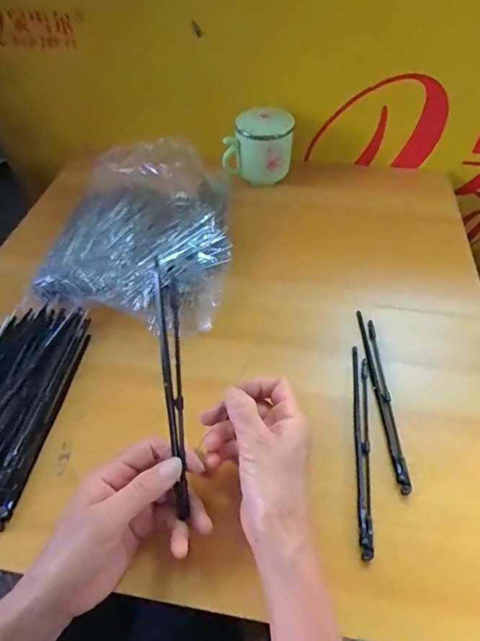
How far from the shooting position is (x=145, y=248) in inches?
18.41

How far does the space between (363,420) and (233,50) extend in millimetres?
840

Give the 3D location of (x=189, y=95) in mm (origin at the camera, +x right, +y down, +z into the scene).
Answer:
(-111, -491, 896)

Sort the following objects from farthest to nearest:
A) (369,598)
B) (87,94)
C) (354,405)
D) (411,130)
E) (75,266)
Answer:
(87,94), (411,130), (75,266), (354,405), (369,598)

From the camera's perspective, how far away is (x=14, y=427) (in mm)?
358

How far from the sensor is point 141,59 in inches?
25.98

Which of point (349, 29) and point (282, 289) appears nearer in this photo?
point (282, 289)

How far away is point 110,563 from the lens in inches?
10.79

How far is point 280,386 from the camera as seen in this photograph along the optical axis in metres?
0.331

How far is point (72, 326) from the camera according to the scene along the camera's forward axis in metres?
0.429

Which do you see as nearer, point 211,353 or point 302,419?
point 302,419

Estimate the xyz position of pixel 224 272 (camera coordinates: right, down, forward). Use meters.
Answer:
(-0.018, -0.056, 0.476)

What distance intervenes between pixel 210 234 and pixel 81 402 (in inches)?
9.45

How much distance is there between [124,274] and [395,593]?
36.7 centimetres

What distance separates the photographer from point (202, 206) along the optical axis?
509mm

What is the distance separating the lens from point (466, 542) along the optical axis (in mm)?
307

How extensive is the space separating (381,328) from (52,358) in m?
0.338

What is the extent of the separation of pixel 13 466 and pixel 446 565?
1.137 ft

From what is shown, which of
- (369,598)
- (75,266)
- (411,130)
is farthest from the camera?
(411,130)

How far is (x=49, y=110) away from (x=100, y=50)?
22.9cm

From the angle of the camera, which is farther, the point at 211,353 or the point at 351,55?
the point at 351,55

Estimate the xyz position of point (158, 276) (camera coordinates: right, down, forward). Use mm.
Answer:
(-88, -48, 443)

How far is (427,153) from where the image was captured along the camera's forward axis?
61.3 cm
